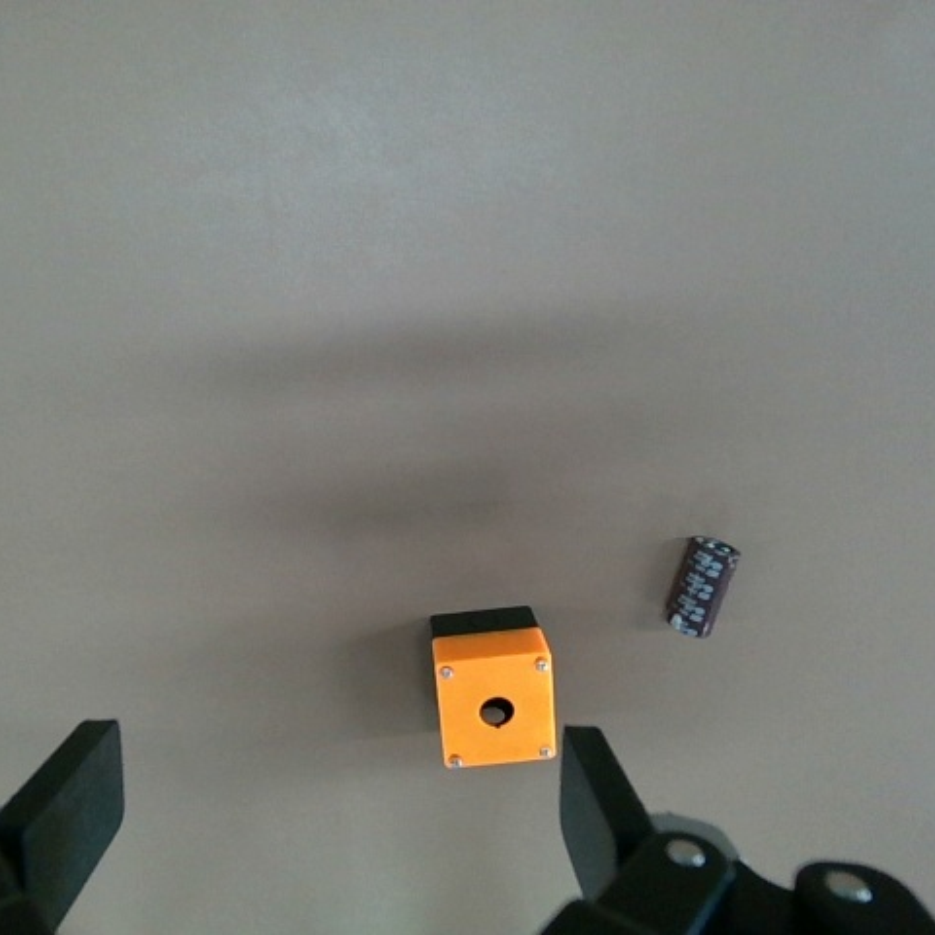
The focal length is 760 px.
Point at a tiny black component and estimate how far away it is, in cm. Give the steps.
Pixel: (503, 618)
Endpoints: (431, 626), (532, 616)
Span in the image = √((532 - 431)² + (626 - 616)²) = 101 px
Actual span ≈ 6.8 cm
Depth = focal length · actual span / span in the image = 760 · 6.8 / 101 = 51.2 cm
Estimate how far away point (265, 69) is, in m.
0.418
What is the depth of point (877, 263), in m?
0.454
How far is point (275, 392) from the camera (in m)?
0.473
